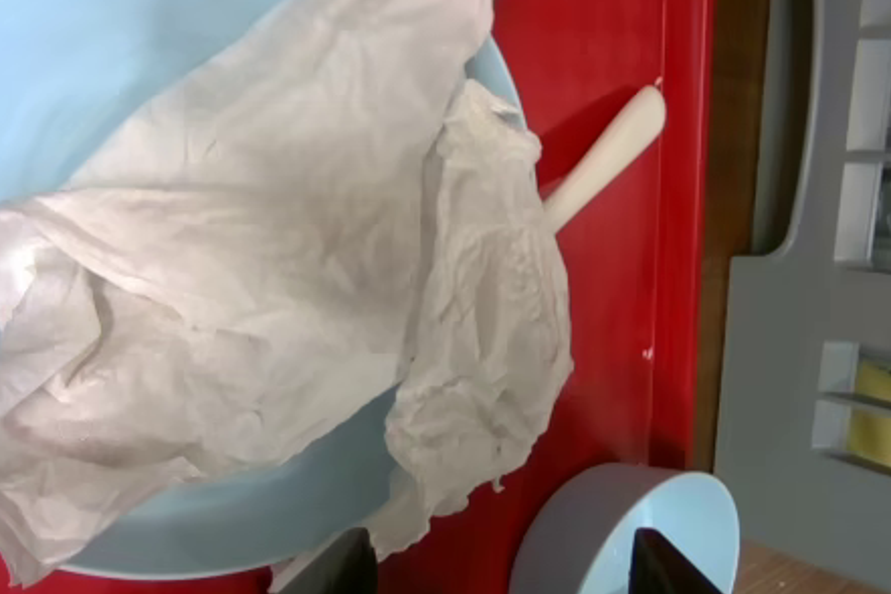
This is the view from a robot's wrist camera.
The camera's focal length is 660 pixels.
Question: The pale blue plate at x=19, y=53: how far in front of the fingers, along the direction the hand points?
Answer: Roughly 8.5 centimetres.

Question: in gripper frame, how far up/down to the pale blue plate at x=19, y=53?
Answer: Move the gripper 6.4 centimetres up.

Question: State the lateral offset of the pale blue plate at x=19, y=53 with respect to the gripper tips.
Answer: 10.8 centimetres to the left, roughly.

